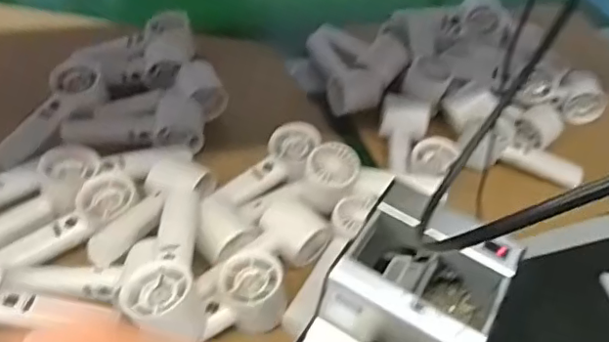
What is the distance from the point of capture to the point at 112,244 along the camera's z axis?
1.767 feet

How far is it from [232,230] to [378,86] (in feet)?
0.999

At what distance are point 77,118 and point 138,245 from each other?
221 millimetres

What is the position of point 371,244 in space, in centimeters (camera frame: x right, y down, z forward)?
(6.1, 6.6, 50.8)

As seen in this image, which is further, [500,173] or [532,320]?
[500,173]

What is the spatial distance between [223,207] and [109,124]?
19.4 cm

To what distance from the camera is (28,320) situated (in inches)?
19.71

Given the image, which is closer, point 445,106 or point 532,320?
point 532,320

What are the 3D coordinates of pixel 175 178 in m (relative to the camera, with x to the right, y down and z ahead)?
(-0.134, 0.008, 0.601)

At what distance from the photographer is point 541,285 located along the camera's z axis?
0.592 meters

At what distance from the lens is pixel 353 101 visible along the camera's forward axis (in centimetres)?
75.3

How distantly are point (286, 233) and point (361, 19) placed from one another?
2.569 ft

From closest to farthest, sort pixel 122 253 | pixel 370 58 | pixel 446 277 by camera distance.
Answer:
pixel 446 277, pixel 122 253, pixel 370 58

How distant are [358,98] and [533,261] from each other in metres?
0.306

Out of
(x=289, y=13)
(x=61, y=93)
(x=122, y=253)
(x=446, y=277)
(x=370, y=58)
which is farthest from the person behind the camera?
(x=289, y=13)

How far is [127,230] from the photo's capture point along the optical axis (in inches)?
21.48

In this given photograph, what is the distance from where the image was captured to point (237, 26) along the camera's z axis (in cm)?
118.8

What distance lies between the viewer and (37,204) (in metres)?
0.597

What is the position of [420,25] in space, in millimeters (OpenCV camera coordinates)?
(171, -214, 827)

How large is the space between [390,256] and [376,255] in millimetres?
14

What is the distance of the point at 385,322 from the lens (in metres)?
0.452

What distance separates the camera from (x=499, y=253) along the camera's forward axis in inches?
18.09

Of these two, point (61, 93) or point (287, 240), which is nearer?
point (287, 240)
